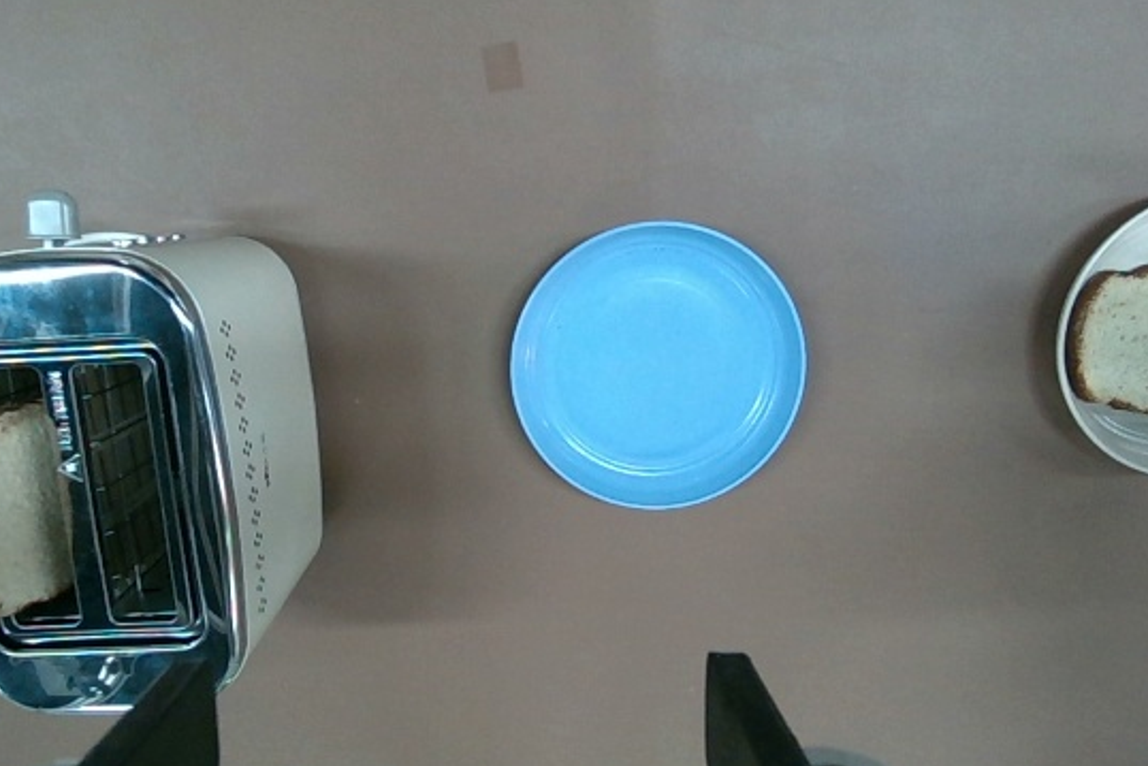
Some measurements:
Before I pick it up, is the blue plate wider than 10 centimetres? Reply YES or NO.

YES

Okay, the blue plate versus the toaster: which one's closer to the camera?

The toaster

